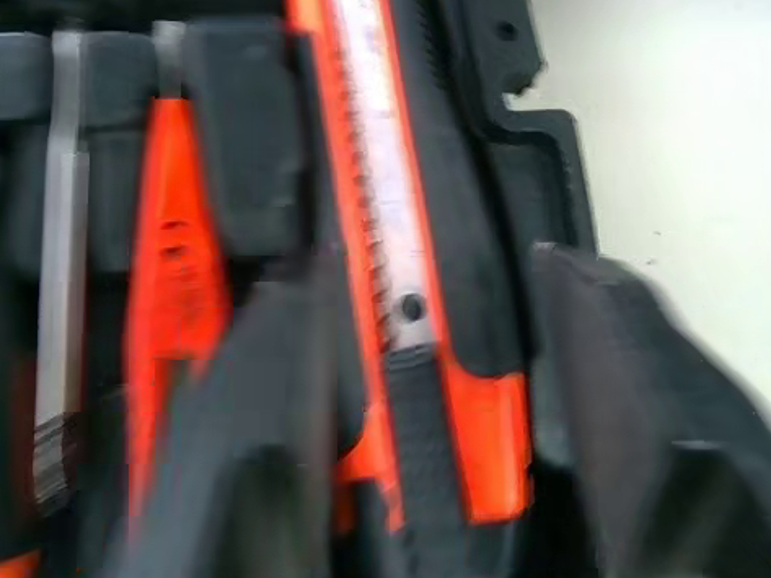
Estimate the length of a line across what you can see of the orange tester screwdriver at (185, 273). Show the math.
True span ≈ 1.6 cm
Endpoints: (134, 268), (225, 277)
Apparent span = √((225 - 134)² + (277 - 268)²) = 91 px
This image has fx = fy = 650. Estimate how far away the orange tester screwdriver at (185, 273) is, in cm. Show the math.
Distance from the camera = focal length × true span / apparent span = 650 × 1.6 / 91 = 11.4 cm
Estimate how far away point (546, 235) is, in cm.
12.3
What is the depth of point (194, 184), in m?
0.125
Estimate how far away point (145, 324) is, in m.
0.115
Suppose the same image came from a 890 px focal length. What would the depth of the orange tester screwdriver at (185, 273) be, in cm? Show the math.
Distance from the camera = focal length × true span / apparent span = 890 × 1.6 / 91 = 15.6 cm
